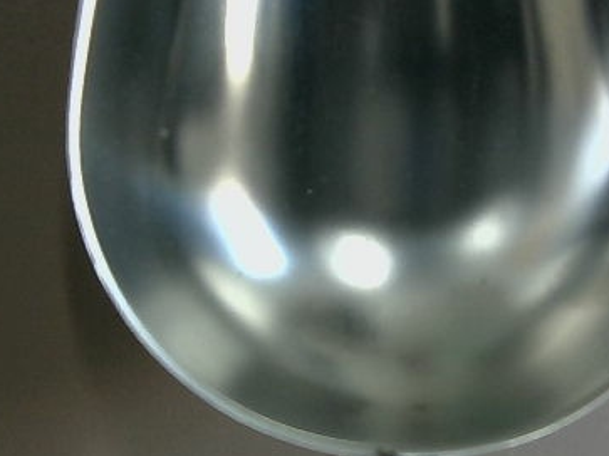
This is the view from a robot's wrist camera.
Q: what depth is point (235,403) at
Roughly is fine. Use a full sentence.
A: Along the camera's viewing axis, point (235,403) is 12 centimeters out.
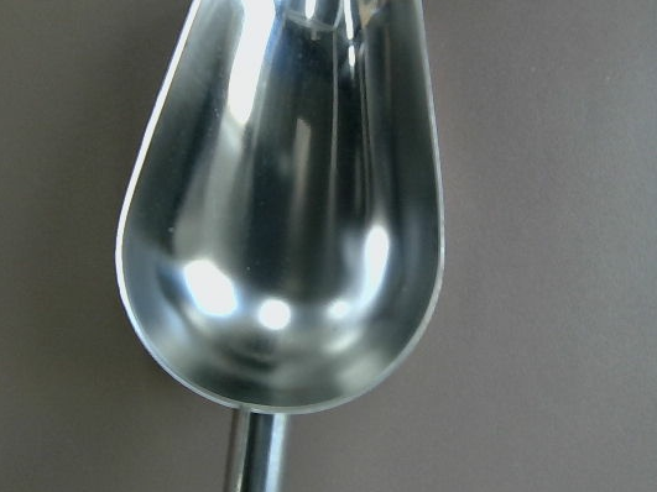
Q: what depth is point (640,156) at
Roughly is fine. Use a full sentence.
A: Along the camera's viewing axis, point (640,156) is 21 centimeters out.
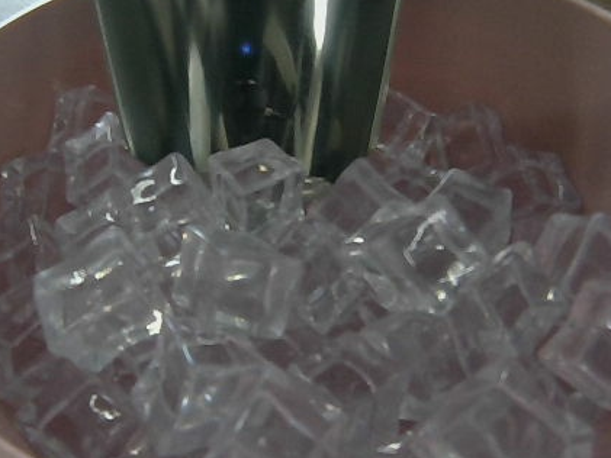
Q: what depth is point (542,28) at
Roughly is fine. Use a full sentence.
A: Along the camera's viewing axis, point (542,28) is 21 centimeters out.
